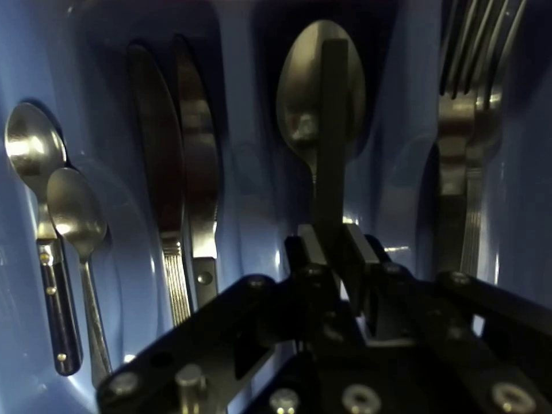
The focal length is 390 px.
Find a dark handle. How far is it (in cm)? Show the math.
Position in the image: (56, 282)
Edge pixels: (51, 240), (70, 374)
Apparent size = √((70 - 51)² + (374 - 240)²) = 135 px
Actual size ≈ 7.7 cm
Depth = focal length × actual size / apparent size = 390 × 7.7 / 135 = 22.2 cm
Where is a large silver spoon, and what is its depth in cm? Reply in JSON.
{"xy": [298, 87], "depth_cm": 16.8}
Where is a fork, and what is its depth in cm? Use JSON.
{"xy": [482, 26], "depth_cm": 15.8}
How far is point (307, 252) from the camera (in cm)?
14.0
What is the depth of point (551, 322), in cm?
9.9
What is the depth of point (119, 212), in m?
0.205
